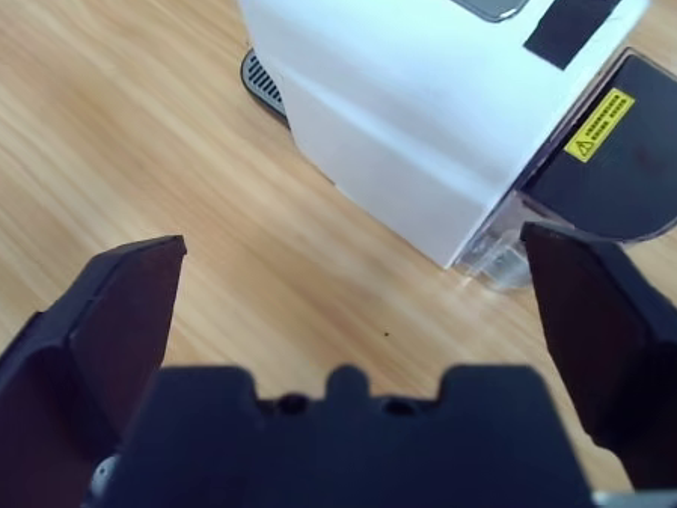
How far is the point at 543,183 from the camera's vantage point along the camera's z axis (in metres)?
0.218

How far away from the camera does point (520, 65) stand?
0.183m

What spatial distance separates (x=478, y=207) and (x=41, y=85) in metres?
0.450

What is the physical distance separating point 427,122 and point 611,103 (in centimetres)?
9.5

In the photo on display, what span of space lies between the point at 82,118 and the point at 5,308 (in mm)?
190

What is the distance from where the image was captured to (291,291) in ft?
1.250

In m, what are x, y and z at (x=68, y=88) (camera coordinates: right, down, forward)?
(-0.268, -0.165, 0.449)

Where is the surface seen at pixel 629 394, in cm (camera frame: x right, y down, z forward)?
(5.1, 2.5, 7.8)

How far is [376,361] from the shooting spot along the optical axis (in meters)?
0.361

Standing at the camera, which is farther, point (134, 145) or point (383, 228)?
point (134, 145)

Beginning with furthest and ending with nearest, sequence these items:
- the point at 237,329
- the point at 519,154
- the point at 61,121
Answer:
the point at 61,121 → the point at 237,329 → the point at 519,154

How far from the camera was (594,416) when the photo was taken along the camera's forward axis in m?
0.085

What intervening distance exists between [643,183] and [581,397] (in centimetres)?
17.0

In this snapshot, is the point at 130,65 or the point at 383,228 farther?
the point at 130,65

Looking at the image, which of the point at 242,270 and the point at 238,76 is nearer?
the point at 242,270

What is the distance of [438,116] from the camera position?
0.217 metres

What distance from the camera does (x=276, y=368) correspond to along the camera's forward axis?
1.194 ft

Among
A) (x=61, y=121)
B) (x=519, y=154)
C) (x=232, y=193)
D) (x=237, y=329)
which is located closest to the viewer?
(x=519, y=154)

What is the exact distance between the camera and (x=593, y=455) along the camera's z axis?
321 millimetres

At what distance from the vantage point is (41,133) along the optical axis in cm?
43.7

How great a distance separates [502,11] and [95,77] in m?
0.416

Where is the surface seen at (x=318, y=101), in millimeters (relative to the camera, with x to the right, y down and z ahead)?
(-12, -97, 287)

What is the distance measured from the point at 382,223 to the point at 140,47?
0.307 meters
